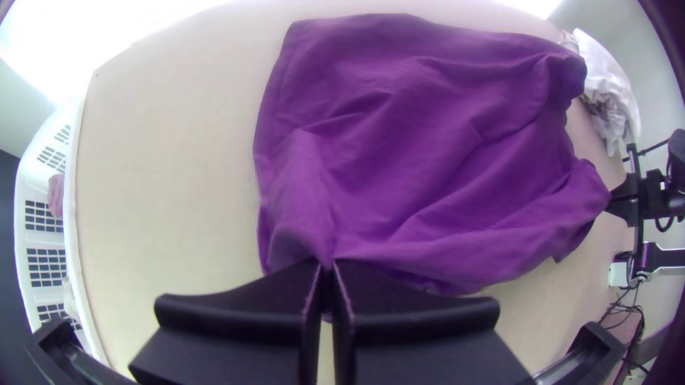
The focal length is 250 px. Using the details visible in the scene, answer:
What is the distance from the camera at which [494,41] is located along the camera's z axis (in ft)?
0.740

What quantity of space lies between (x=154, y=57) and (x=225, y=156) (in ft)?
0.765

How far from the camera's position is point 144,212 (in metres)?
0.220

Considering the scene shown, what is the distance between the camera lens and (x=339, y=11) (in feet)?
0.911

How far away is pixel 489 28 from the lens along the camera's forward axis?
29.5 centimetres

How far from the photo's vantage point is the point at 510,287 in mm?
217

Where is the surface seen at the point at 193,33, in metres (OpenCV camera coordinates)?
(-0.198, -0.246, 0.268)

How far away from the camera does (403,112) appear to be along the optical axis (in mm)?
219

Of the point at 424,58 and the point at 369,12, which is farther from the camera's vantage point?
the point at 369,12

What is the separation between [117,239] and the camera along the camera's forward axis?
8.37 inches

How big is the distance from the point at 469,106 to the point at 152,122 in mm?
370

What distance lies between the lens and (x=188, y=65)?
0.838 ft

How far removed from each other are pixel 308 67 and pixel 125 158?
0.249 metres

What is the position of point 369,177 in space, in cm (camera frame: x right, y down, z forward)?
(3.9, -1.8, 21.4)

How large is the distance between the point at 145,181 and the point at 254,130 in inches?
5.57

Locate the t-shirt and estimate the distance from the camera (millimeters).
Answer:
[429, 143], 214 millimeters

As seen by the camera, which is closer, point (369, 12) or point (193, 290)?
point (193, 290)
